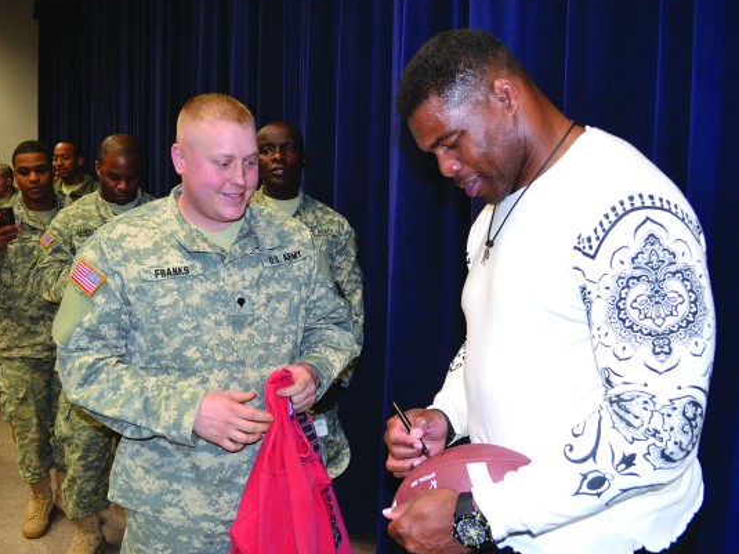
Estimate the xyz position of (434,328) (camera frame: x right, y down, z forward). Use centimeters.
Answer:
(24, 19, 279)

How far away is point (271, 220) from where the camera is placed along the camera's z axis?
79.1 inches

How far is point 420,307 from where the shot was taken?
9.11 feet

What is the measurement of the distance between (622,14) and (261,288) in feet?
3.79

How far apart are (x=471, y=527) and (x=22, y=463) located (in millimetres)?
3001

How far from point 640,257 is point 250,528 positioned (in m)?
1.08

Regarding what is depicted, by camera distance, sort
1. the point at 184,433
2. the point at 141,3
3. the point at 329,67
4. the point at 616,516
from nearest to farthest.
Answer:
1. the point at 616,516
2. the point at 184,433
3. the point at 329,67
4. the point at 141,3

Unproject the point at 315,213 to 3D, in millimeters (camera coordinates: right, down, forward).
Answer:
(-242, -284, 3301)

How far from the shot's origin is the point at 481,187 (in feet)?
4.72

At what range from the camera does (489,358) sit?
1.40 metres

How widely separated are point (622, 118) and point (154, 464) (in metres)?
1.48

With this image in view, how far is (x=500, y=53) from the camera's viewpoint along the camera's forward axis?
4.45 ft

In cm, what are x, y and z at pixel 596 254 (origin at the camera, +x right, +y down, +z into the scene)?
(36, -3, 117)

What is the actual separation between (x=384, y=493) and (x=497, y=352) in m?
1.71

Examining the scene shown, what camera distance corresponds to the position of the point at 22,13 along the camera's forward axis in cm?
1194

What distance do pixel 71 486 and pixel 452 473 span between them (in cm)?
235

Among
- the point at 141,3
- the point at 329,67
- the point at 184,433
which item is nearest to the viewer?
the point at 184,433

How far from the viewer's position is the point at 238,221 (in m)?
1.98

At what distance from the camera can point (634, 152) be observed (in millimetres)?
1298

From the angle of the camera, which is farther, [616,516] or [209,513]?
[209,513]

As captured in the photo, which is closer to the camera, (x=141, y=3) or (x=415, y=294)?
(x=415, y=294)

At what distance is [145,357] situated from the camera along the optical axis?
183 centimetres

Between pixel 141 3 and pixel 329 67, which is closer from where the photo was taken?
pixel 329 67
